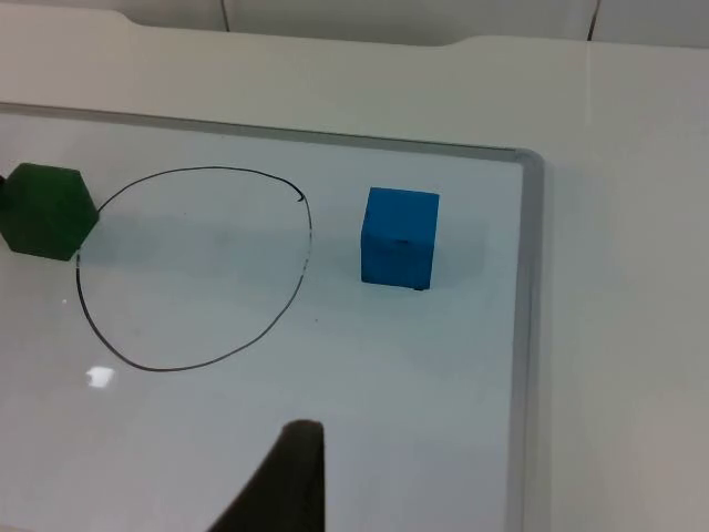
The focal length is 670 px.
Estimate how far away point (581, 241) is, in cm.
50.2
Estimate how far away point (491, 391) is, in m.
0.418
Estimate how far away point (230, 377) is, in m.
0.433
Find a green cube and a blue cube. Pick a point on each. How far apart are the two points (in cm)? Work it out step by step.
Green cube: at (44, 211), depth ~ 47.9 cm
Blue cube: at (399, 236), depth ~ 43.9 cm
Offset across the image ~ 24.8 cm
Depth offset = 47.9 - 43.9 = 4.0 cm
Distance = sqrt(offset across the image**2 + depth offset**2) = sqrt(24.8**2 + 4.0**2) = 25.1 cm
